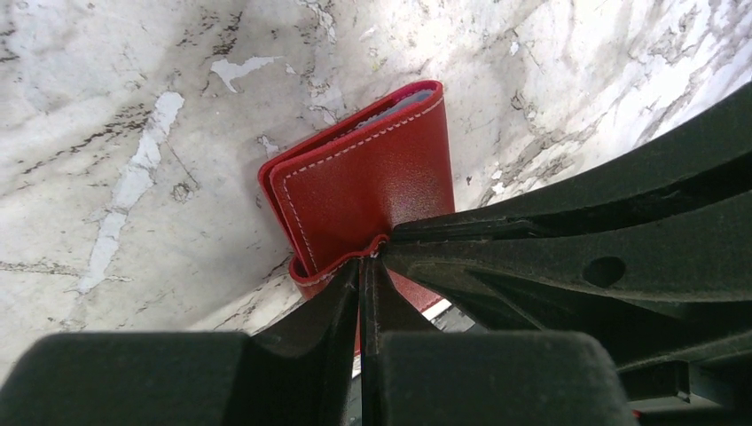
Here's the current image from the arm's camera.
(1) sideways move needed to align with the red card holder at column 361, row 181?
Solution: My estimate is 0.001 meters to the right.
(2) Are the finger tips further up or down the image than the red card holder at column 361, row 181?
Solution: The finger tips are further down in the image.
